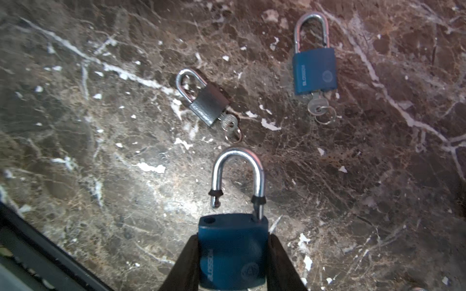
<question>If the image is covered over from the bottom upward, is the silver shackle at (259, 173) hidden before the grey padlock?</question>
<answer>Yes</answer>
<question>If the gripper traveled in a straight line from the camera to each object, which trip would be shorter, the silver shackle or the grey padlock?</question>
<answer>The silver shackle</answer>
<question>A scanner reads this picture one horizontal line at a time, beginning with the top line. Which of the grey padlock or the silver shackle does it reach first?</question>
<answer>The grey padlock</answer>
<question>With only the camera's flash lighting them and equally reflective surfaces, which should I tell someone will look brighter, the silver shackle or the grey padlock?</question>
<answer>The silver shackle</answer>
